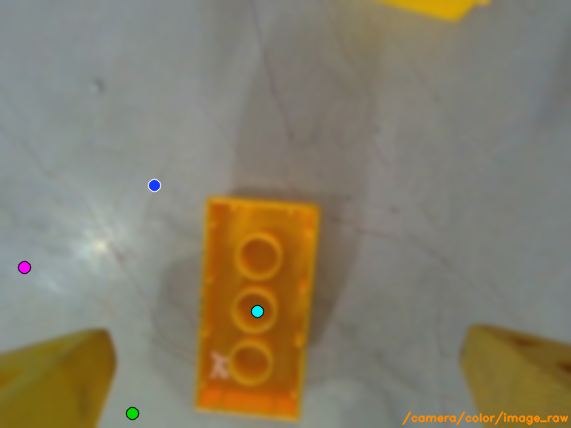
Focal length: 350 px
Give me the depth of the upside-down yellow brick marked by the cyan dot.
About 10.2 cm.
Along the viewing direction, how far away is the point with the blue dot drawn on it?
About 11.0 cm.
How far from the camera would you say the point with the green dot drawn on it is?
About 11.9 cm.
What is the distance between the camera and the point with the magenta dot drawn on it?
About 11.5 cm.
